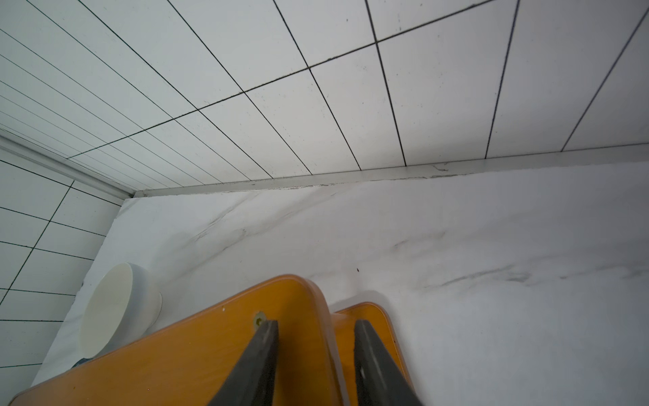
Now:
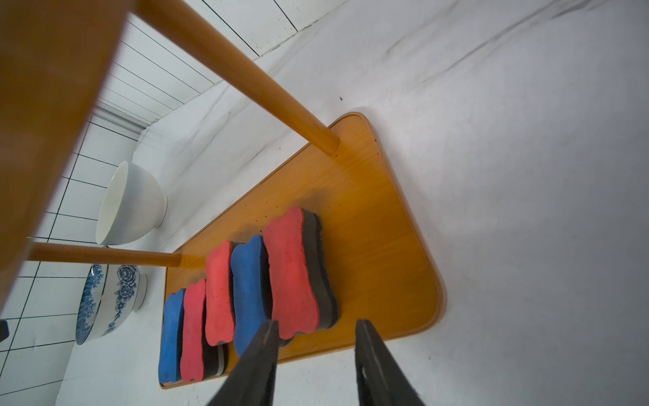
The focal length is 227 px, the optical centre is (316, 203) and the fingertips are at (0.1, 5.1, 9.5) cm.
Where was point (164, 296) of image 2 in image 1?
out of view
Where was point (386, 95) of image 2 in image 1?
[396, 285]
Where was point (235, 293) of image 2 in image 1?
out of view
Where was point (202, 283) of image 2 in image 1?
out of view
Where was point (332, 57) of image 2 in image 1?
[347, 224]
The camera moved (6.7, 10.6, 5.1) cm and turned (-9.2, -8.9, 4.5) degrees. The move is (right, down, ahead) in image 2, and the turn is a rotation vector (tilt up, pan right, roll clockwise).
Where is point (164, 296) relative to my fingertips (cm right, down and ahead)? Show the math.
In image 1: out of view, so can't triangulate
Depth ≈ 27.9 cm
Right of the camera ≈ -18.7 cm
Down from the camera ≈ 10.7 cm
From the fingertips = (right, down, depth) − fingertips = (-18.7, 10.7, 27.9) − (0.1, 5.1, 9.5) = (-18.8, 5.6, 18.4) cm
Between the fingers? no
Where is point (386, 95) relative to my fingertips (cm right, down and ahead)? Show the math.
In image 1: (396, 285)
Lens distortion: small, but non-square pixels can throw off triangulation
Depth ≈ 16.8 cm
Right of the camera ≈ 5.2 cm
Down from the camera ≈ -7.4 cm
From the fingertips = (right, down, depth) − fingertips = (5.2, -7.4, 16.8) − (0.1, 5.1, 9.5) = (5.1, -12.5, 7.3) cm
Between the fingers? no
